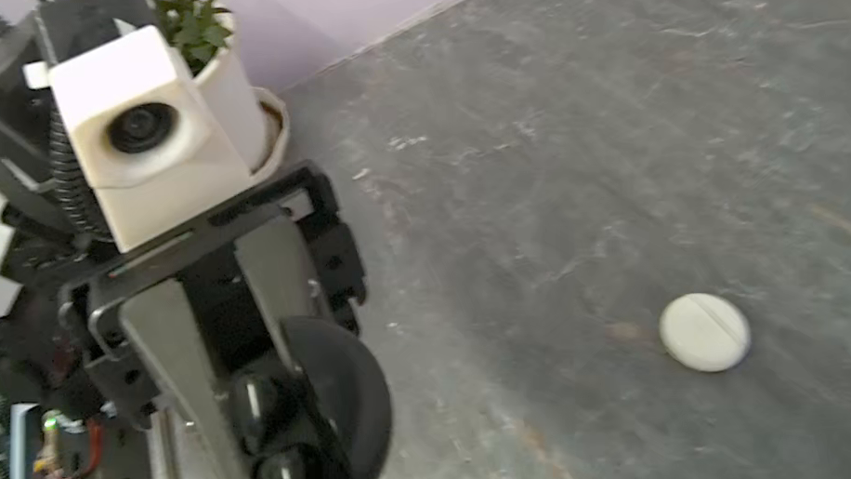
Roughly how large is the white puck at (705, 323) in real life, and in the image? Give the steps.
Real size ≈ 5.0 cm
Edges: (705, 293), (705, 372)
Size in pixels = 372 − 293 = 79 px
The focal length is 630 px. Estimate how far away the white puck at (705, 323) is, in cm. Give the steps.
Depth = focal length × real size / size in pixels = 630 × 5.0 / 79 = 39.9 cm
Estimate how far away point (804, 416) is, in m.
0.384
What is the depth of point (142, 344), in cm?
19.0
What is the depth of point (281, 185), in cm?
23.4
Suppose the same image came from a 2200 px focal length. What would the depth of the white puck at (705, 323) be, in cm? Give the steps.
Depth = focal length × real size / size in pixels = 2200 × 5.0 / 79 = 139.2 cm
